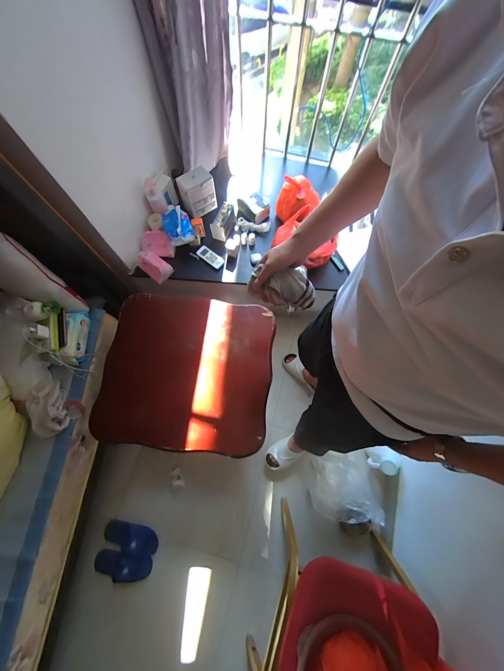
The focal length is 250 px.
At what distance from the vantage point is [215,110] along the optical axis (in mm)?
1077

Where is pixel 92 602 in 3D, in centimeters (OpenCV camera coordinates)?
(-64.2, 108.0, 101.3)

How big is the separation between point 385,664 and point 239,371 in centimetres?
86.6

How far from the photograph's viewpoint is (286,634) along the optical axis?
72.2 cm

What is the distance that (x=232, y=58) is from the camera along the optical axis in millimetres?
915

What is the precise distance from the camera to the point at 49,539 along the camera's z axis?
85.5 cm

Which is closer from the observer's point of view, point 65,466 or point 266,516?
point 65,466

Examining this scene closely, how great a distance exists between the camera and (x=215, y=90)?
1011 millimetres

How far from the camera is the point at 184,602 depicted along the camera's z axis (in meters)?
1.08

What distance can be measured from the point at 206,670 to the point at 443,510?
1137 mm

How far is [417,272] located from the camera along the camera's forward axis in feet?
0.69

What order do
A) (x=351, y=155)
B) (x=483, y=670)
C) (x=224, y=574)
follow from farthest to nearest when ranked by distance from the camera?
1. (x=351, y=155)
2. (x=224, y=574)
3. (x=483, y=670)

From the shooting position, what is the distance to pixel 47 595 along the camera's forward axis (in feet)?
2.80

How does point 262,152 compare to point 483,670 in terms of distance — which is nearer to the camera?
point 483,670

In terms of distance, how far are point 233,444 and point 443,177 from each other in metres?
0.78

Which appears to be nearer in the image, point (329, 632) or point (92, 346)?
point (329, 632)

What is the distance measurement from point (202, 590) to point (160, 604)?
0.603 feet

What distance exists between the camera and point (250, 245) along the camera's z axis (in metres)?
1.20

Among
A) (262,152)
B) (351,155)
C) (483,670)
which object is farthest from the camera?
(262,152)

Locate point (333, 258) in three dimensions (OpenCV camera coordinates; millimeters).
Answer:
(377, -356, 1157)

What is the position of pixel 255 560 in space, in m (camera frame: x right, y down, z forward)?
(0.017, 1.009, 1.126)

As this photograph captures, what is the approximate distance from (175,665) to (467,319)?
64.64 inches

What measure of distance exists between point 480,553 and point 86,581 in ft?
4.76
